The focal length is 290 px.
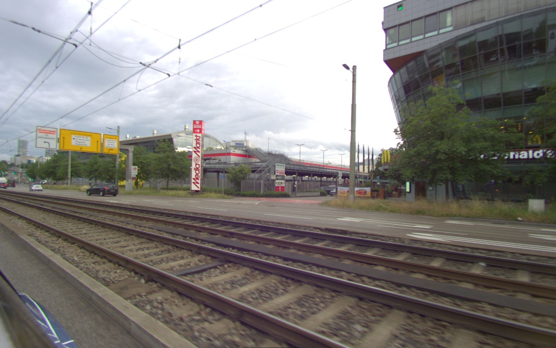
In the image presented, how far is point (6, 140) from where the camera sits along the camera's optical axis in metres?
39.5

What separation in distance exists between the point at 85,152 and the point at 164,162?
34.7 ft

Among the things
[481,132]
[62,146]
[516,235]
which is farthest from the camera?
[62,146]

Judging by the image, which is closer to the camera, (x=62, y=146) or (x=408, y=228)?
(x=408, y=228)

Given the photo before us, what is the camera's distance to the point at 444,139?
1735cm

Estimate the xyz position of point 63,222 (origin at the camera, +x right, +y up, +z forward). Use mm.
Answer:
(-7978, -1813, 10985)

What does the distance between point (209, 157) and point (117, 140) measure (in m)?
37.0

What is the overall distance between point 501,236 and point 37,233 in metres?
13.8

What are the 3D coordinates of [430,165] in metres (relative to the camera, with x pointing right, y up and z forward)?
(11.19, 0.51, 20.62)

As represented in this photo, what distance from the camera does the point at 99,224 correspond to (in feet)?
33.2

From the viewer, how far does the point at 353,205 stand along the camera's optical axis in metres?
21.3

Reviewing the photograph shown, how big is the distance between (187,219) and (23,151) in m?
35.9

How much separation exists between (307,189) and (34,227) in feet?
131

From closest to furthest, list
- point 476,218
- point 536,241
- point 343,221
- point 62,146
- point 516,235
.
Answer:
point 536,241, point 516,235, point 343,221, point 476,218, point 62,146

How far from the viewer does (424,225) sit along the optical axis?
11.4m

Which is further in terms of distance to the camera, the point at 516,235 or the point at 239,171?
the point at 239,171

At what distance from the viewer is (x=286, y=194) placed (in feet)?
136

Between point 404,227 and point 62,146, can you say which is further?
point 62,146

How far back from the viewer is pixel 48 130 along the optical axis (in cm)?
3704

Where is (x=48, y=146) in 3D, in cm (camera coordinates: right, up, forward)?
(-2883, 337, 3701)

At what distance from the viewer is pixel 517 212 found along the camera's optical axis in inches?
547

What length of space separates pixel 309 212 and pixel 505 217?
32.0 ft

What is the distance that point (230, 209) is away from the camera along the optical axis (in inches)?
724
